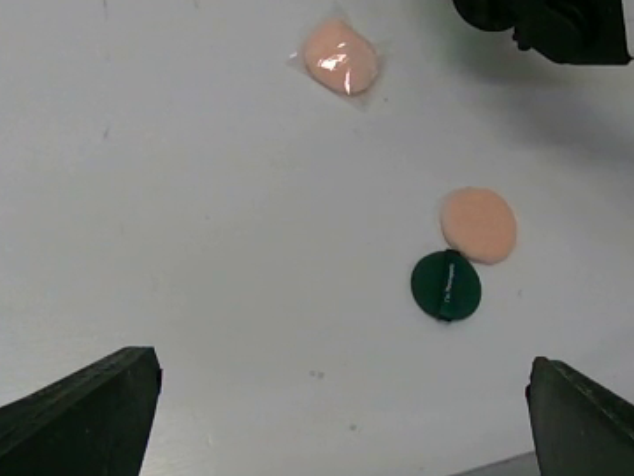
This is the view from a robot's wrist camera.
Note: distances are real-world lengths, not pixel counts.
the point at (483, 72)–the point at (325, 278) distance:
9 inches.
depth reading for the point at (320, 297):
18 inches.
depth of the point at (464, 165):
21 inches.
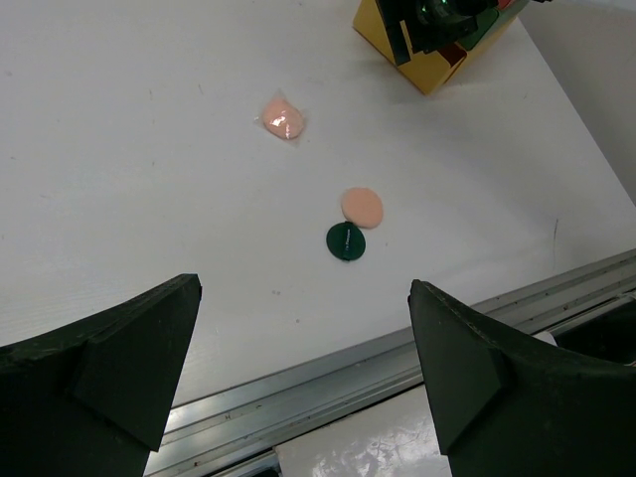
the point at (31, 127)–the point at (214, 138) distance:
8 inches.
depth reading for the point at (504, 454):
3 inches.
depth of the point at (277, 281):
18 inches.
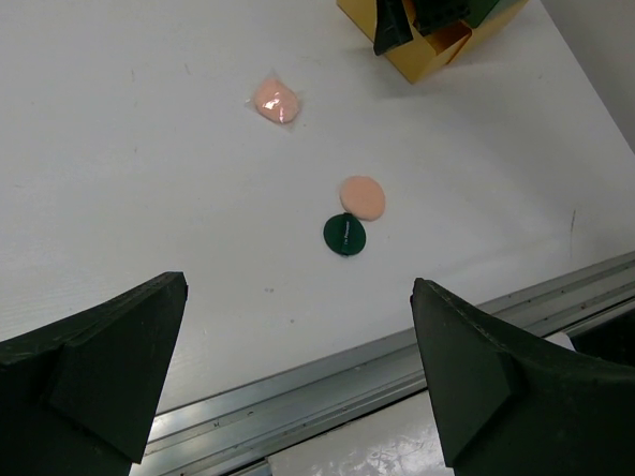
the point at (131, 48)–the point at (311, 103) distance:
9 inches.
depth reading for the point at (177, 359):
15 inches.
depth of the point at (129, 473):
4 inches.
